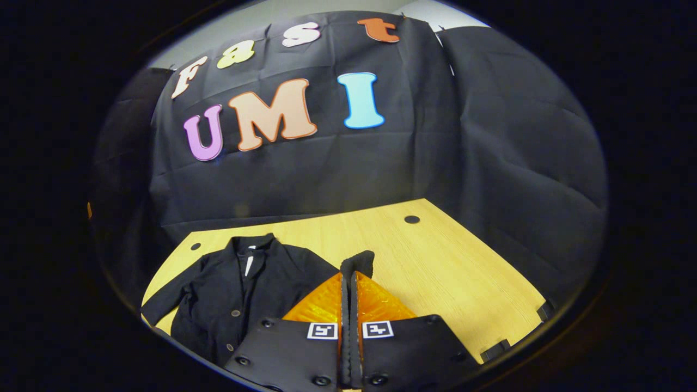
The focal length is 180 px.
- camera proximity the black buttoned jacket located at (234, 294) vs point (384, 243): The black buttoned jacket located at (234, 294).
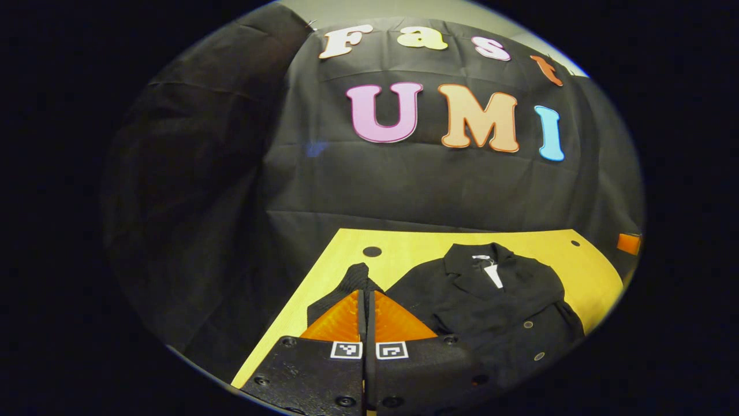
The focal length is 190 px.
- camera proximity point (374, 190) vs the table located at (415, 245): The table located at (415, 245).
